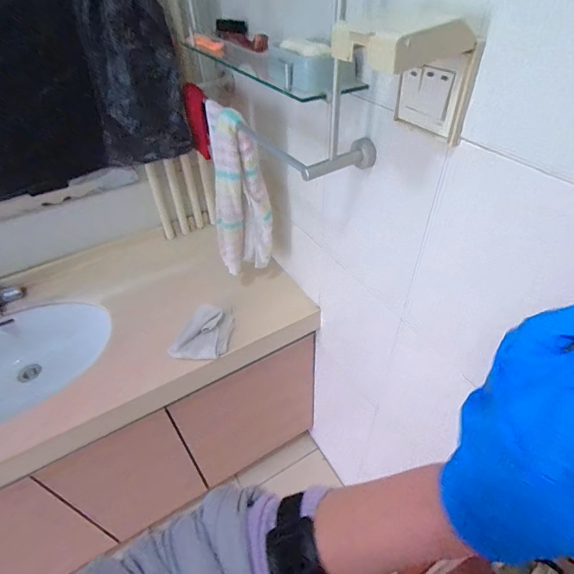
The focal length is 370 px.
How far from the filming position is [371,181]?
601 mm

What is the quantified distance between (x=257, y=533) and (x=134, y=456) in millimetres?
915

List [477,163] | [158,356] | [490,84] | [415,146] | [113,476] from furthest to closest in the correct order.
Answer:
[113,476]
[158,356]
[415,146]
[477,163]
[490,84]

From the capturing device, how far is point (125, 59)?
86.1cm

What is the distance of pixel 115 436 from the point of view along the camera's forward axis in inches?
38.22

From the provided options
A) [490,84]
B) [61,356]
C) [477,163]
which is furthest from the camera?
[61,356]

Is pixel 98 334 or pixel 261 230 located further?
pixel 98 334

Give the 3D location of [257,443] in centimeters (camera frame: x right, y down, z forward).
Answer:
(-10.0, 53.6, 127.0)

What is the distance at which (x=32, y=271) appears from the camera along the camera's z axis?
104.4cm

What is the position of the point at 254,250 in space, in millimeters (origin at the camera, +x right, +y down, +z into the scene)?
(-83, -91, 930)

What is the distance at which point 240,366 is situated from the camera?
935 millimetres

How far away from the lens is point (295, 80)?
51.7 cm

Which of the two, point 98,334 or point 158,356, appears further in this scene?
point 98,334

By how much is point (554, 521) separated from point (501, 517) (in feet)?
0.081

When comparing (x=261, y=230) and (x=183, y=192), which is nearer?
(x=261, y=230)

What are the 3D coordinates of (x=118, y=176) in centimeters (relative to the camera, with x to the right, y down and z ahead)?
(-47.8, -31.4, 104.9)

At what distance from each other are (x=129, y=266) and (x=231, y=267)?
0.439m

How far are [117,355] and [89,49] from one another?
2.382ft

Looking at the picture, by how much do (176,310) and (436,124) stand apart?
73.4 centimetres

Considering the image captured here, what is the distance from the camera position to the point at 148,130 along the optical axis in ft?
3.136

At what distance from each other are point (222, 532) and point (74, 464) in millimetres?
872

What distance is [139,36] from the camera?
833 millimetres

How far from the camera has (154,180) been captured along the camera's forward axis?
1.080 metres
